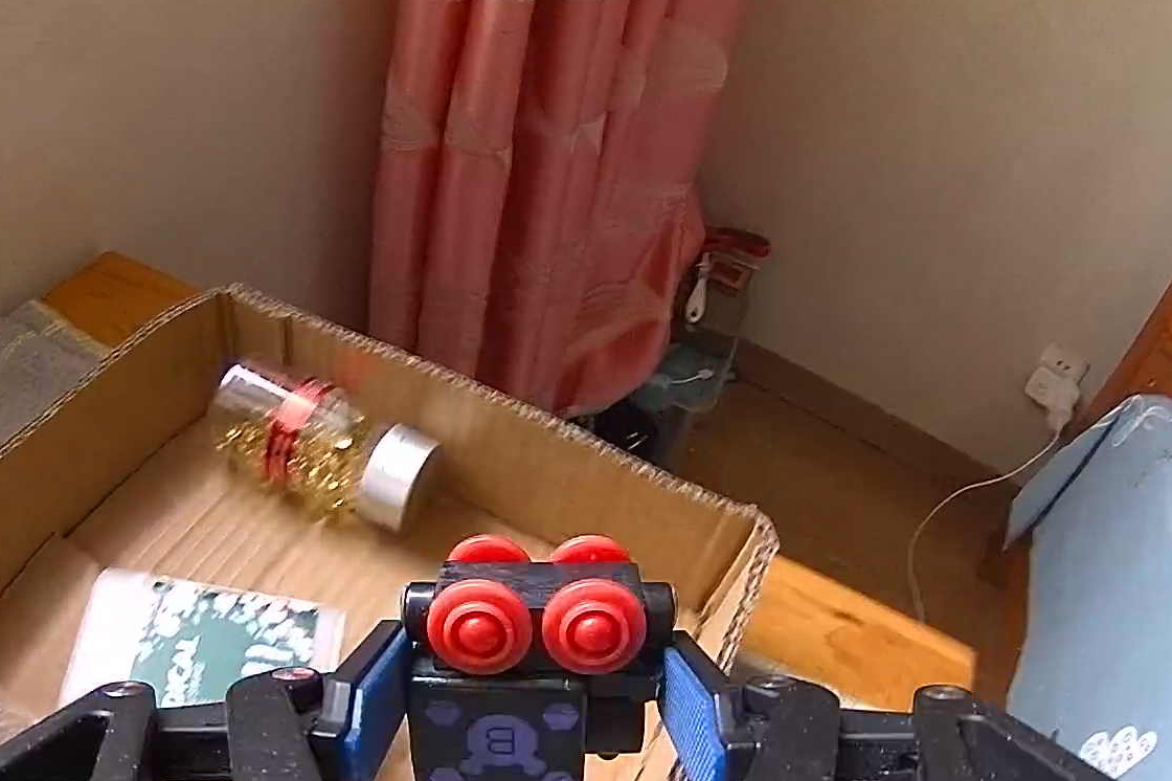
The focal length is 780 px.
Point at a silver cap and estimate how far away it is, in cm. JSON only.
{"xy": [390, 484], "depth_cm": 28.7}
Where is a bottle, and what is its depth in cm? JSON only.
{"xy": [297, 437], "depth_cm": 28.6}
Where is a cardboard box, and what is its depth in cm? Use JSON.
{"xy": [117, 478], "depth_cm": 29.6}
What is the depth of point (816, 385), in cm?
128.6
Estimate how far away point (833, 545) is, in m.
1.11
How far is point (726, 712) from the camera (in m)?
0.10
